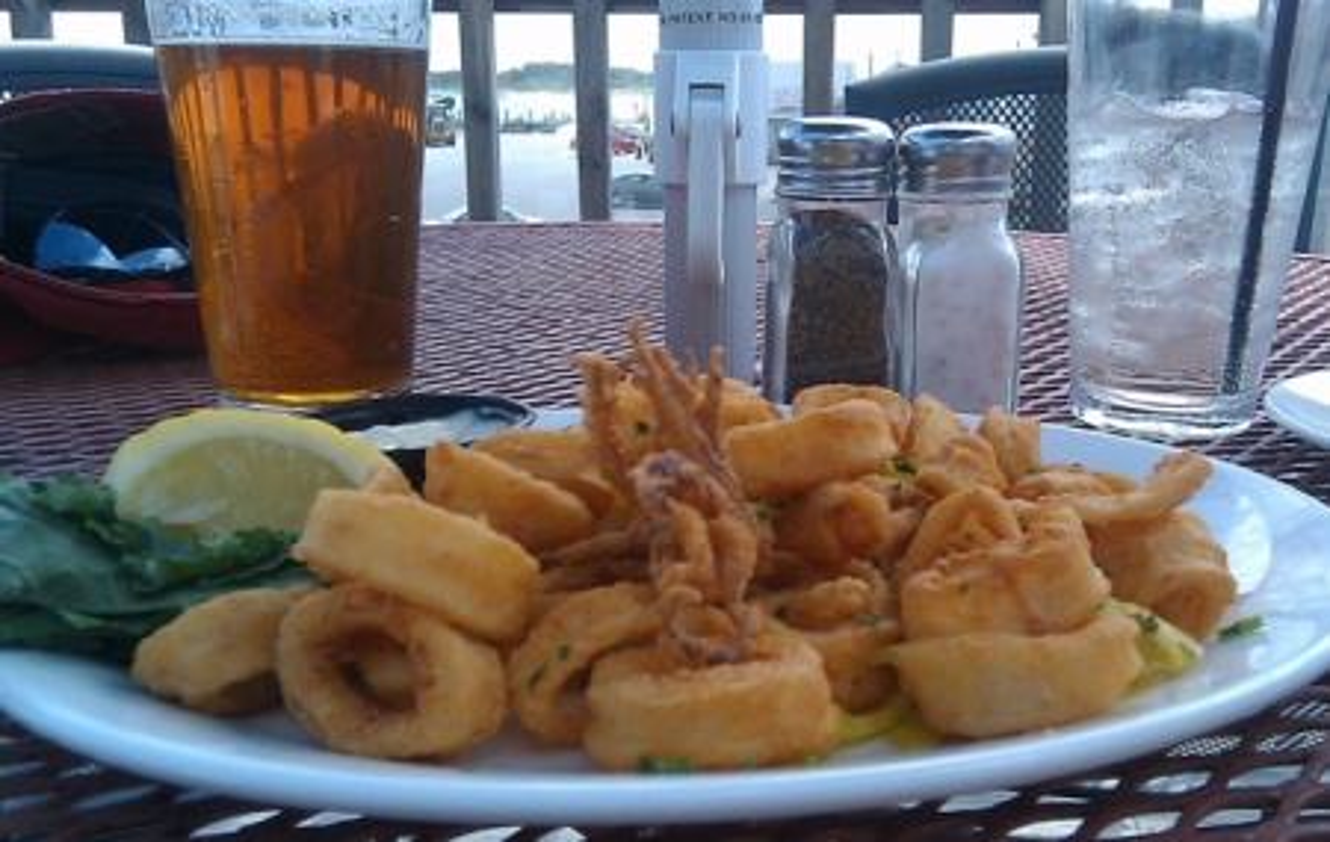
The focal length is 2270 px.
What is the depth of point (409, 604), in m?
0.50
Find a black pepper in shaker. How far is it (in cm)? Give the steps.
Pixel: (829, 258)
Edge pixels: (823, 382), (837, 119)
Size in pixels = √((837 − 823)² + (382 − 119)²) = 263 px
Physical size ≈ 8.6 cm
Depth = focal length × physical size / size in pixels = 2270 × 8.6 / 263 = 74.2 cm
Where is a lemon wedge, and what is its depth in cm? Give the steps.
Pixel: (234, 471)
Edge pixels: (104, 480), (385, 456)
Size in pixels = √((385 − 104)² + (480 − 456)²) = 282 px
Physical size ≈ 7.2 cm
Depth = focal length × physical size / size in pixels = 2270 × 7.2 / 282 = 58.0 cm
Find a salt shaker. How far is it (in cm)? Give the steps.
Pixel: (959, 267)
Edge pixels: (953, 125), (964, 412)
Size in pixels = √((964 − 953)² + (412 − 125)²) = 287 px
Physical size ≈ 9.2 cm
Depth = focal length × physical size / size in pixels = 2270 × 9.2 / 287 = 72.8 cm
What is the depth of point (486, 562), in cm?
49.9
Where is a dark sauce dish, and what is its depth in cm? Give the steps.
Pixel: (424, 423)
Edge pixels: (311, 415), (533, 415)
Size in pixels = 533 − 311 = 222 px
Physical size ≈ 6.3 cm
Depth = focal length × physical size / size in pixels = 2270 × 6.3 / 222 = 64.4 cm
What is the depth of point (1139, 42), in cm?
71.8
